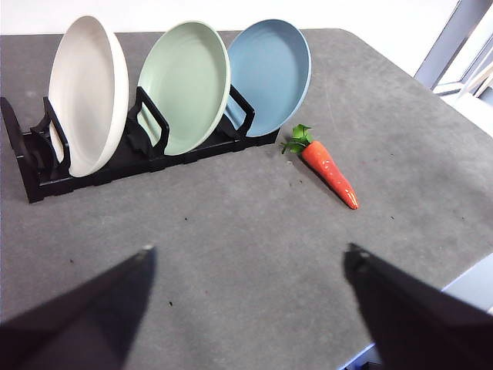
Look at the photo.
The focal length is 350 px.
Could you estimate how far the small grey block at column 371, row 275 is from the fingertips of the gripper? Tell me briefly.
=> I can't spot any small grey block.
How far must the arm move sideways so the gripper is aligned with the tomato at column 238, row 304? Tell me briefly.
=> This photo doesn't show any tomato.
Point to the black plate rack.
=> column 31, row 161
